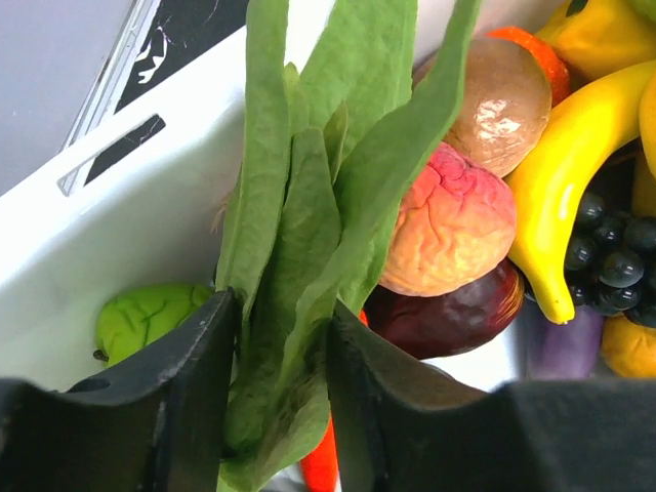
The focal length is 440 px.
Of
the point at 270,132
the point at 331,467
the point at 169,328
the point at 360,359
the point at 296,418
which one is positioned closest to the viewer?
the point at 360,359

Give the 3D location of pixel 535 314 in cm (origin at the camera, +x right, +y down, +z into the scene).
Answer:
(12.1, 4.0, 27.3)

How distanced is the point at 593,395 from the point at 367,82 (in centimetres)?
10.7

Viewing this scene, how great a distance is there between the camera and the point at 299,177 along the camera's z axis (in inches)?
4.64

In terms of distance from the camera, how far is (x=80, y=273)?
15.8cm

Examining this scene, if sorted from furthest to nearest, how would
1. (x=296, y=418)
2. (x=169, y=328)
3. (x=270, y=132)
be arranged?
(x=169, y=328) > (x=296, y=418) > (x=270, y=132)

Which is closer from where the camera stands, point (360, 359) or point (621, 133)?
point (360, 359)

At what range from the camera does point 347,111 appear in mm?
126

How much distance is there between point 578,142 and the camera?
0.21 meters

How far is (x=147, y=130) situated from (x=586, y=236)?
7.96 inches

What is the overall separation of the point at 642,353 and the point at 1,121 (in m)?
0.39

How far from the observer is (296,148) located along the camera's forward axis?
11.6 cm

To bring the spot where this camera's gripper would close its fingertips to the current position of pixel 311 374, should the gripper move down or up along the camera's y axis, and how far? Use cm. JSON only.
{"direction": "down", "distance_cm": 1.9}

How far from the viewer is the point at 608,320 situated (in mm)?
266

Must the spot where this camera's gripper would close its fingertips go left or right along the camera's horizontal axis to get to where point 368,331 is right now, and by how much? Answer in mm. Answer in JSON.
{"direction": "right", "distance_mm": 27}

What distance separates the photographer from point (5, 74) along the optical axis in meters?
0.25

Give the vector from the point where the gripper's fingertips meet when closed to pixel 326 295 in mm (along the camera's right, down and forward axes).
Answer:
(17, -7, -31)

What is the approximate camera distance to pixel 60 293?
160 millimetres

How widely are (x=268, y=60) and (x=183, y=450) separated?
0.291 feet

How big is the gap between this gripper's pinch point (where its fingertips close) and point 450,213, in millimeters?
71

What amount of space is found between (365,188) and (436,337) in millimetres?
134

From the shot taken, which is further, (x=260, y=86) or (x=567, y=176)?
(x=567, y=176)

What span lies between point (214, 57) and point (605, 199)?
0.20 m

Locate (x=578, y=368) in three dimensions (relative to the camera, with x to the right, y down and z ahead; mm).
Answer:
(141, 70, 264)

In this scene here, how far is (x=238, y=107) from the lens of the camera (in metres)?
0.14

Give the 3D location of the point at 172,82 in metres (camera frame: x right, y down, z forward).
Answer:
(-0.048, -0.051, 0.134)
